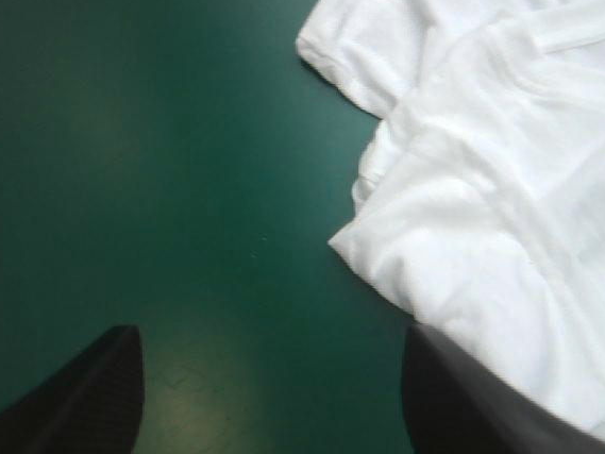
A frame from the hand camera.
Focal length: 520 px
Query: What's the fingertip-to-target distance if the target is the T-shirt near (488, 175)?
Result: approx. 9 in
